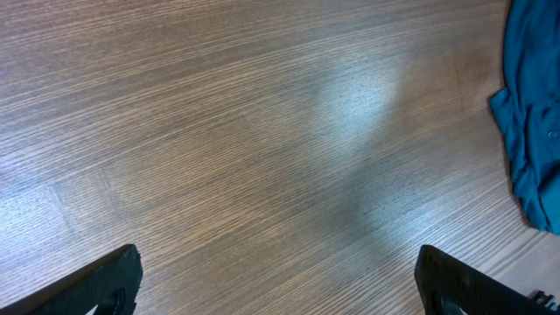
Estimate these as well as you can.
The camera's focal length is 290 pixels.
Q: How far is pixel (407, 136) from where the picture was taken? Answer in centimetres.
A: approx. 36.0 cm
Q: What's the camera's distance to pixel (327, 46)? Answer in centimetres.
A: approx. 31.1 cm
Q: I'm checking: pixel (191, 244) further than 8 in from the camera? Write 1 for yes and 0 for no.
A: 1
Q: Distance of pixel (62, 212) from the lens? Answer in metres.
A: approx. 0.227 m
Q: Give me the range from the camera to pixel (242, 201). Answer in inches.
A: approx. 11.1 in
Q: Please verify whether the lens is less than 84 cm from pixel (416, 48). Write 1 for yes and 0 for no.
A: 1
